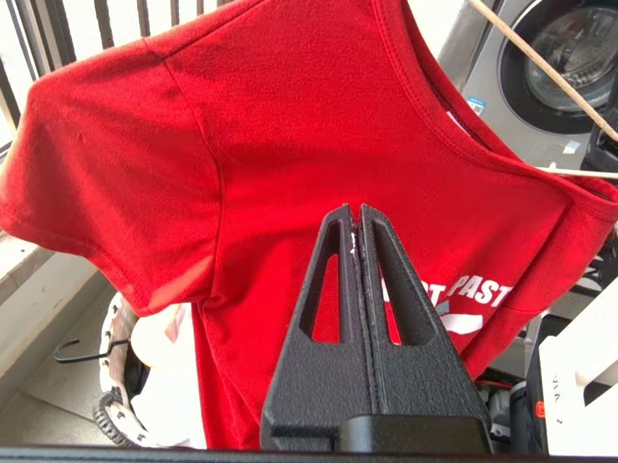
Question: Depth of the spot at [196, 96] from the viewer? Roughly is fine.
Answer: About 10 inches from the camera.

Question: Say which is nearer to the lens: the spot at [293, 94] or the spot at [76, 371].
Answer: The spot at [293, 94] is the nearer one.

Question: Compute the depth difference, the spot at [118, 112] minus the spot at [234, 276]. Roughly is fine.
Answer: Around -3 inches, I think.

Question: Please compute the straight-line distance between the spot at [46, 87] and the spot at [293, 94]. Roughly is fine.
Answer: My estimate is 6 inches.

